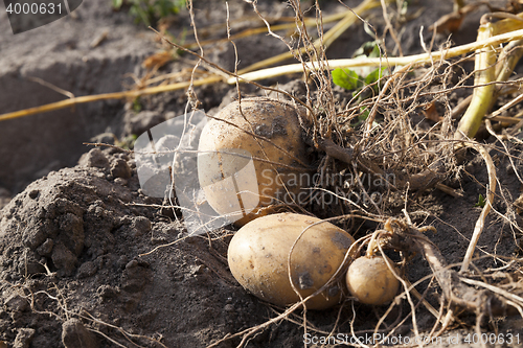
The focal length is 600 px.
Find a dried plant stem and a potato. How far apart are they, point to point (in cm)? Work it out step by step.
Dried plant stem: pixel (485, 207), depth ≈ 39.6 cm
Potato: pixel (252, 158), depth ≈ 43.3 cm
Offset in the image plane ≈ 15.9 cm
Depth offset = 43.3 − 39.6 = 3.7 cm
Distance = √(offset in the image plane² + depth offset²) = √(15.9² + 3.7²) = 16.3 cm
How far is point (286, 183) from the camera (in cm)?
44.4
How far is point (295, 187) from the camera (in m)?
0.448
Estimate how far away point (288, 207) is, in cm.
45.0
